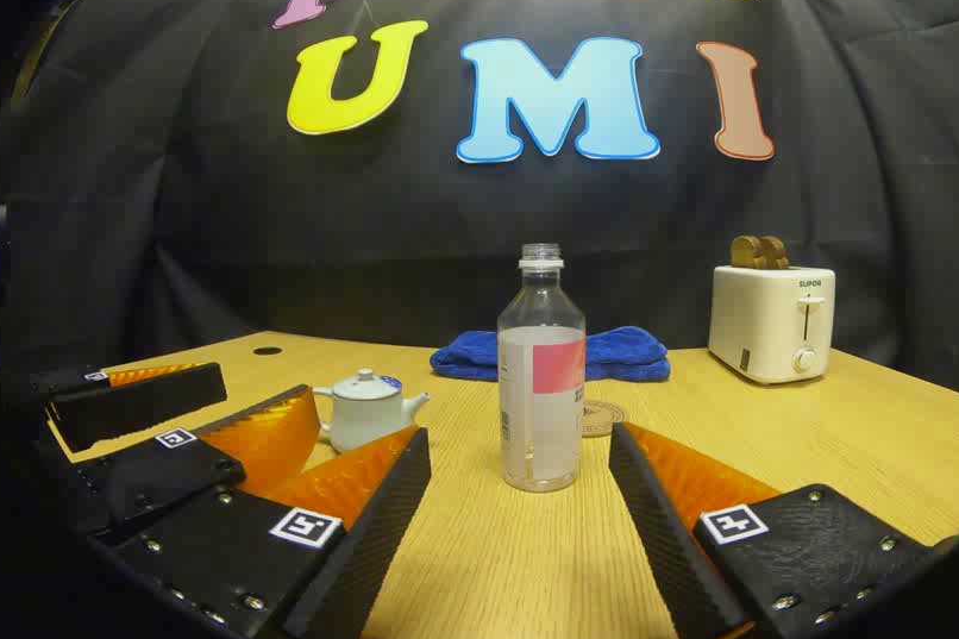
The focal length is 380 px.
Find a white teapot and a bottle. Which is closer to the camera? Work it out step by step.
White teapot: at (375, 412), depth ≈ 25.5 cm
Bottle: at (539, 338), depth ≈ 21.6 cm
Comparison: 21.6 < 25.5
Answer: bottle
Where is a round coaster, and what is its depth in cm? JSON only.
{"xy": [602, 412], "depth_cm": 36.5}
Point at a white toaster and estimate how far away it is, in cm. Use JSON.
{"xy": [771, 305], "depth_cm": 36.8}
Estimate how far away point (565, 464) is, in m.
0.23
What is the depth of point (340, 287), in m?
0.65
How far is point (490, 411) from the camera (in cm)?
37.9
